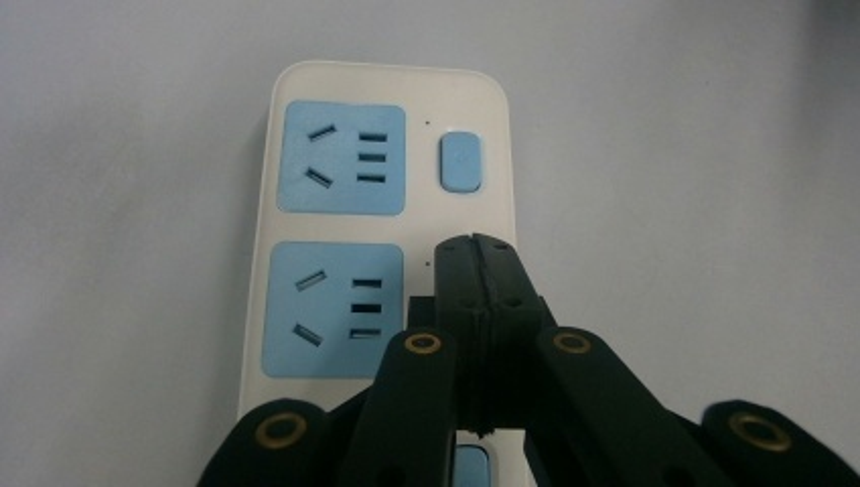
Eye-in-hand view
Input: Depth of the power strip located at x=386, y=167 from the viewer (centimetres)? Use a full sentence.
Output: The distance from the camera to the power strip located at x=386, y=167 is 12.6 cm.
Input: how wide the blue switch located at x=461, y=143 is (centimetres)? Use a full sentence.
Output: The estimated width of the blue switch located at x=461, y=143 is 1.2 cm.
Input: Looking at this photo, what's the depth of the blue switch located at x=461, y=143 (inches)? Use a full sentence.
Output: The blue switch located at x=461, y=143 appears at a camera distance of 5.1 in.
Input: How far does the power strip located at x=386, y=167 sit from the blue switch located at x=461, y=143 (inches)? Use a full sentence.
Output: The distance from the blue switch located at x=461, y=143 to the power strip located at x=386, y=167 is 0.9 in.
